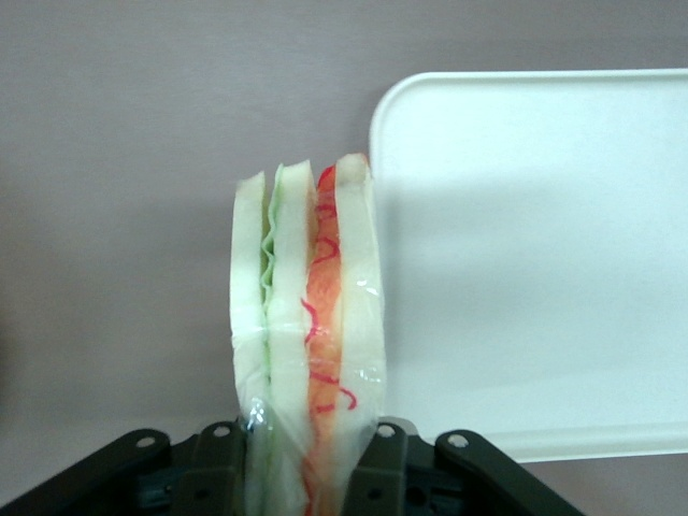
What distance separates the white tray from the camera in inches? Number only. 10.5
